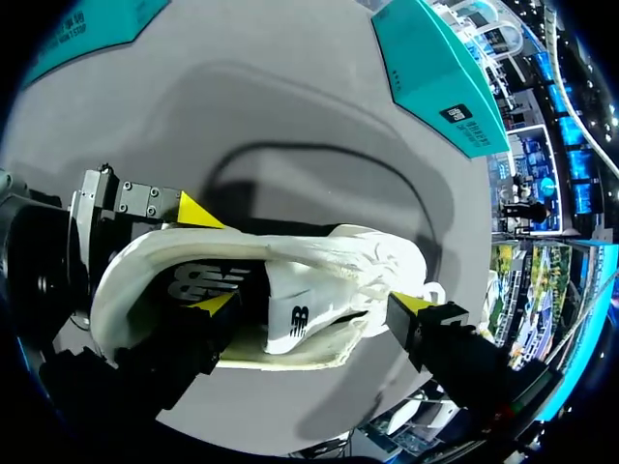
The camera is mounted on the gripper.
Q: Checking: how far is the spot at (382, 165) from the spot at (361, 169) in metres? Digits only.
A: 0.041
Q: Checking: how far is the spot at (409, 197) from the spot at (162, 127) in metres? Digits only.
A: 0.327
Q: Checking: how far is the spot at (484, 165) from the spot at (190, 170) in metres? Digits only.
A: 0.835
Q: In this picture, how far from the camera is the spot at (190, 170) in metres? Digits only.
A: 0.154
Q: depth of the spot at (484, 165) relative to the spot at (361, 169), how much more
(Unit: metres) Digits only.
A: 0.291
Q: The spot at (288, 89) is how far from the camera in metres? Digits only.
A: 0.198
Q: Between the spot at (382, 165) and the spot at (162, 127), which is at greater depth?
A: spot at (382, 165)
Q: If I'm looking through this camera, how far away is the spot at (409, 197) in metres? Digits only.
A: 0.286
